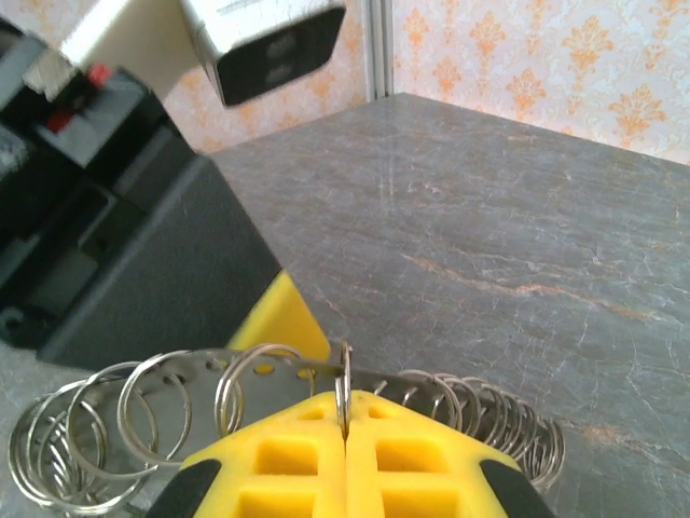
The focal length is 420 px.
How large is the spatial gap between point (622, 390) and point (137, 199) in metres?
0.257

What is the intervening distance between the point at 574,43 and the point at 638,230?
0.265m

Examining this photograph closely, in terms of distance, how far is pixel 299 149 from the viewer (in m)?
0.563

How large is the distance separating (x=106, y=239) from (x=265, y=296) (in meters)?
0.039

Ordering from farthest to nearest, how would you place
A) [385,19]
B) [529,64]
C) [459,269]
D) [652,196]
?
[385,19], [529,64], [652,196], [459,269]

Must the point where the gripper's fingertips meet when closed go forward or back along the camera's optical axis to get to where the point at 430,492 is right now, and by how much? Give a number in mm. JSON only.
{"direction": "back", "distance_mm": 35}

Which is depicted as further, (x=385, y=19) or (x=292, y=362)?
(x=385, y=19)

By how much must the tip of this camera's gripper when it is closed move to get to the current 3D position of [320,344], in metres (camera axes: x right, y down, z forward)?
(-0.009, -0.009, 0.028)

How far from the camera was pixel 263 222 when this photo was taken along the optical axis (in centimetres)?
41.4

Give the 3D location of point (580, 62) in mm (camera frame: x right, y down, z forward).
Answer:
(270, -226, 487)

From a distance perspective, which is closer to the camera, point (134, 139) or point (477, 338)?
point (134, 139)

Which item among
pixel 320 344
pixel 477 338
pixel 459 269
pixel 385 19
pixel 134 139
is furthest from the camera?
pixel 385 19

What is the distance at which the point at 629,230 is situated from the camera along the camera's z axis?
34.9 centimetres

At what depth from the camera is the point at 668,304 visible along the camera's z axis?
0.912 feet

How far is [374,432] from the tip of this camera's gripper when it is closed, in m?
0.022

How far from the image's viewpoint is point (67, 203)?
9.4 cm

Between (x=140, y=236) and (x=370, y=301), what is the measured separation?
225mm

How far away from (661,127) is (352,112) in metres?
0.406

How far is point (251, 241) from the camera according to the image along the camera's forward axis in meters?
0.102

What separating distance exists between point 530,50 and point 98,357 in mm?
594

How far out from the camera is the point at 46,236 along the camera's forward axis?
0.308 ft

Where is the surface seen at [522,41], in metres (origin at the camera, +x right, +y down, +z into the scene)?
(0.222, -0.274, 0.536)

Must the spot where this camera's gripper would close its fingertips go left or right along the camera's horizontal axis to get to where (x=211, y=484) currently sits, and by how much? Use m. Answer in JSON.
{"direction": "left", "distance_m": 0.019}

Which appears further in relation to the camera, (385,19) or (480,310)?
(385,19)

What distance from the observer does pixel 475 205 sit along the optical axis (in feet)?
1.322

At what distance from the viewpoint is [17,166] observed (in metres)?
0.079

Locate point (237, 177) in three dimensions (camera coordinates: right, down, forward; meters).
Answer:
(-0.134, -0.094, 0.506)
